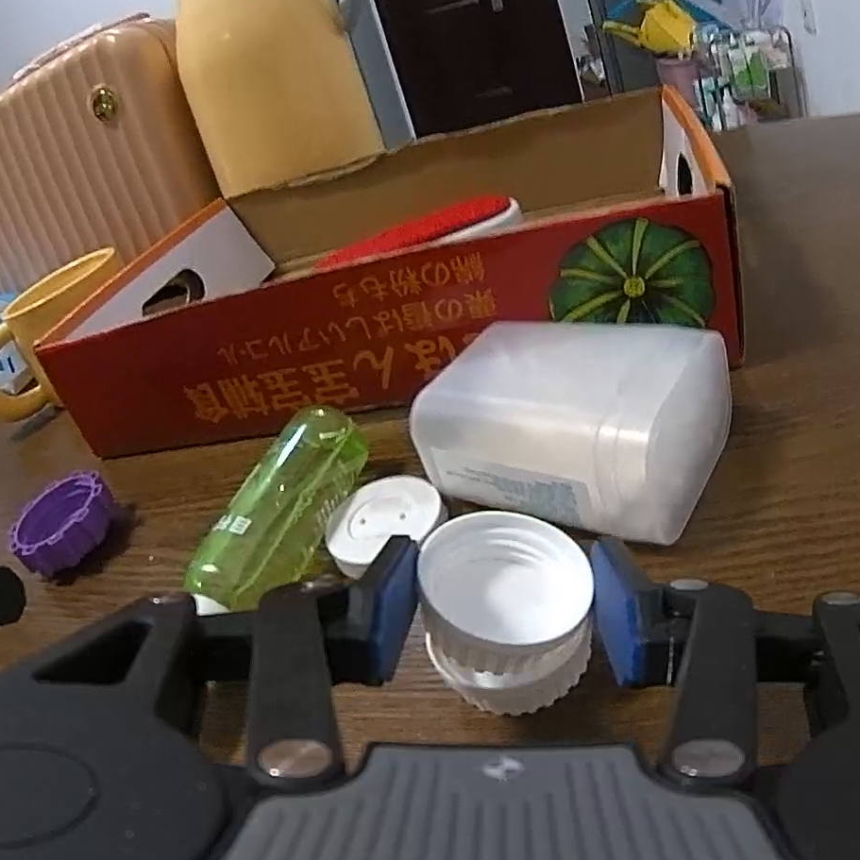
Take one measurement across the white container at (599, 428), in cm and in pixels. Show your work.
Physical size ≈ 9.6 cm
Edges: (414, 403), (725, 442)
Apparent size = √((725 - 414)² + (442 - 403)²) = 313 px
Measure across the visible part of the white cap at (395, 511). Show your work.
Physical size ≈ 3.9 cm
Edges: (329, 549), (434, 489)
Apparent size = √((434 - 329)² + (549 - 489)²) = 121 px
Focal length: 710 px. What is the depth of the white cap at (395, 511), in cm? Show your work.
Depth = focal length × physical size / apparent size = 710 × 3.9 / 121 = 22.9 cm
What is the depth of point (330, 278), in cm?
25.1
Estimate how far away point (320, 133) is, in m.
0.49
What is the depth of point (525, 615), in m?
0.13
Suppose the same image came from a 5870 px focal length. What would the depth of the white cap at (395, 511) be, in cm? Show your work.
Depth = focal length × physical size / apparent size = 5870 × 3.9 / 121 = 189.2 cm
